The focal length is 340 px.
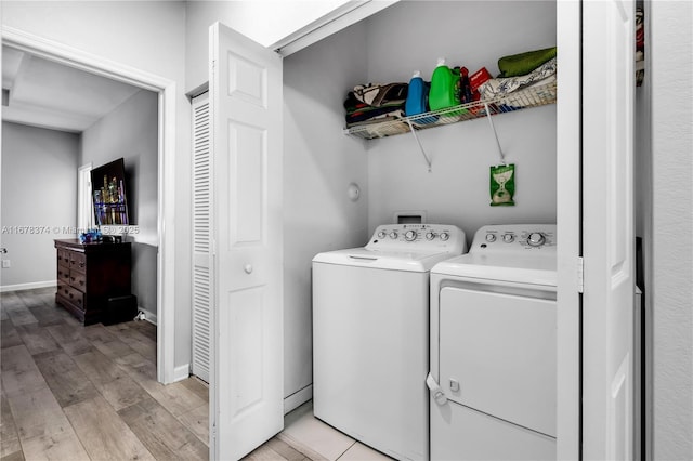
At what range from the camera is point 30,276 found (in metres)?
5.46

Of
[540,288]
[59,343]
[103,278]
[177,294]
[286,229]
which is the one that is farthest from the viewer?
[103,278]

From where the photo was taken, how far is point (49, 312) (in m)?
4.16

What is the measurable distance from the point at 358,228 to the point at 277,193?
0.87 meters

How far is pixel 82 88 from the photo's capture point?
155 inches

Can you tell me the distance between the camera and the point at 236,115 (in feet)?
5.05

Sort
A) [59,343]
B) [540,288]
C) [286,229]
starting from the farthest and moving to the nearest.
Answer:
[59,343], [286,229], [540,288]

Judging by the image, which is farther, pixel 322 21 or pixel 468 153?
pixel 468 153

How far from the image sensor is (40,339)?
10.5 feet

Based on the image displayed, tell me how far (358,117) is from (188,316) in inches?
73.0

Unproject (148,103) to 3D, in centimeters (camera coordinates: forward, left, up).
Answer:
(374, 220, 141)

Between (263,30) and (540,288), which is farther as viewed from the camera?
(263,30)

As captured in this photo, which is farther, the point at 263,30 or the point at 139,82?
the point at 139,82

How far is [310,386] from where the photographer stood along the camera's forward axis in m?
2.14

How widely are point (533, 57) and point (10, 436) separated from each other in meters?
3.25

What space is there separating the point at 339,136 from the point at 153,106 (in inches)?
101

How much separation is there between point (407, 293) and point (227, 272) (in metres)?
0.81

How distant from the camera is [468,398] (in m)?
1.36

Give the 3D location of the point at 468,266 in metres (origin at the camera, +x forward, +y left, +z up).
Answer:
(1.34, -0.49, -0.14)

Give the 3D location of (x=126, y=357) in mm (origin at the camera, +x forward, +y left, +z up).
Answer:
(2791, 1828, -1055)

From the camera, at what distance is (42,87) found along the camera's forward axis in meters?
3.97

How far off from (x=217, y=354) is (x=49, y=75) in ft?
13.4

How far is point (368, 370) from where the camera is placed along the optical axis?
1656 mm
